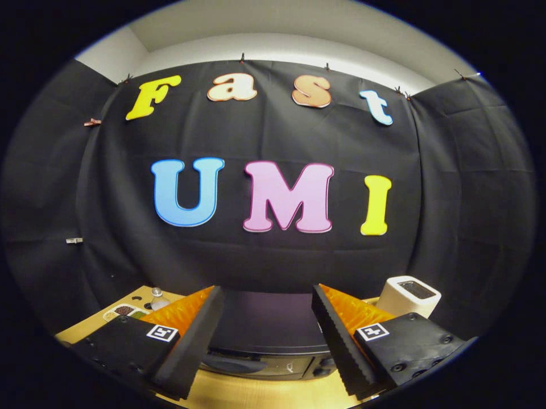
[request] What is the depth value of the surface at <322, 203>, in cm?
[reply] 72.8 centimetres.
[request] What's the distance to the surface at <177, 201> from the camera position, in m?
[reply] 0.703 metres.
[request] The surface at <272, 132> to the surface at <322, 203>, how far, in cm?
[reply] 39.4 centimetres.
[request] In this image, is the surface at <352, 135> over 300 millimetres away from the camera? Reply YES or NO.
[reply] YES.
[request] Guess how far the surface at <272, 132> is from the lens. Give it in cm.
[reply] 72.6 centimetres.
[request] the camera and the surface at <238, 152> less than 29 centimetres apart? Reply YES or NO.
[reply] NO.
